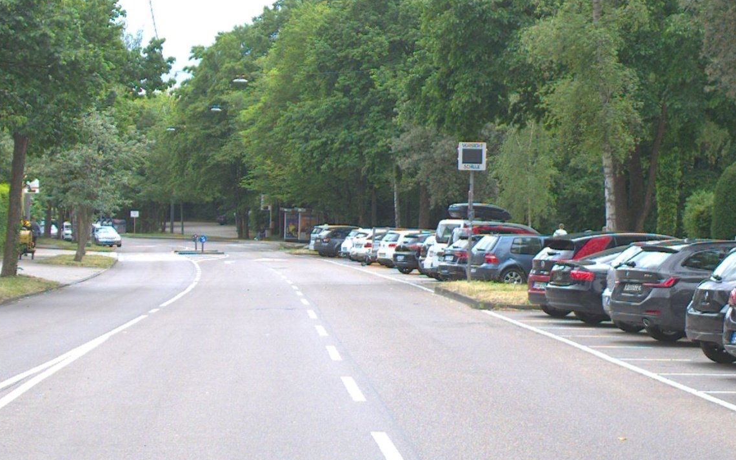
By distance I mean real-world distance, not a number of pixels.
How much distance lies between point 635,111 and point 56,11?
40.9 ft

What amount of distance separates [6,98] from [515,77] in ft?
47.1

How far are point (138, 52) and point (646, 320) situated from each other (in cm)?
2451

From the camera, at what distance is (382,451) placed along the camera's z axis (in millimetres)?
15660

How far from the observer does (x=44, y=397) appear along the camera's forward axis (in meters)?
19.9

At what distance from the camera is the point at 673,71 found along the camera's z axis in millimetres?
56120

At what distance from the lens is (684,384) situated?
74.8ft

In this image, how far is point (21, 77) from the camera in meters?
46.2

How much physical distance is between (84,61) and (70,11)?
1532mm

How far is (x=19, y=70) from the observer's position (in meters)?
45.9

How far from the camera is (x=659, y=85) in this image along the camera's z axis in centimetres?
5568

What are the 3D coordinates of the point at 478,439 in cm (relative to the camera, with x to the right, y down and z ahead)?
(82, 155, 1647)

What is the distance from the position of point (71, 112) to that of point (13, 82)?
5441 mm

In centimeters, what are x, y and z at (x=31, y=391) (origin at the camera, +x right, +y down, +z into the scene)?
(-314, 150, 2056)

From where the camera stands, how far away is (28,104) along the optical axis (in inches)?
1863

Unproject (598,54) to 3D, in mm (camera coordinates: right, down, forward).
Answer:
(4947, -3733, 47505)

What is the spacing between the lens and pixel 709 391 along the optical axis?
2192cm
